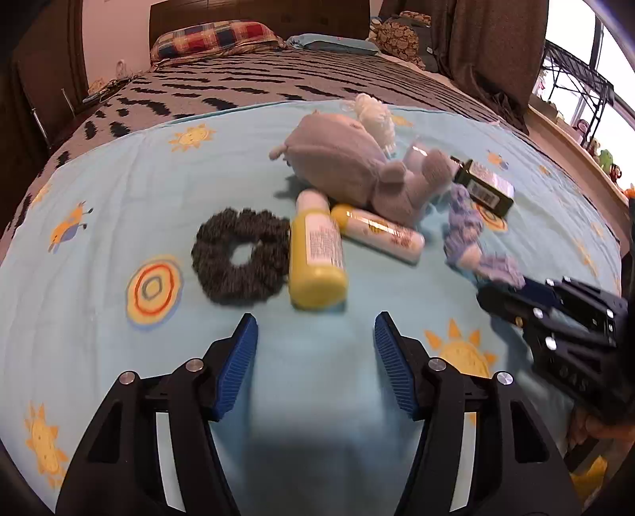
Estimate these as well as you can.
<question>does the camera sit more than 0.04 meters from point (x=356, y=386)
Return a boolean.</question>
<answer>true</answer>
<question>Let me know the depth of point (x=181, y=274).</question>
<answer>~13.4 centimeters</answer>
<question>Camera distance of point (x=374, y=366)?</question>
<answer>~11.3 centimeters</answer>
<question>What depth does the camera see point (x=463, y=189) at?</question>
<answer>~15.6 centimeters</answer>
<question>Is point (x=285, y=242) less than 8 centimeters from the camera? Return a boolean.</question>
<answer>false</answer>
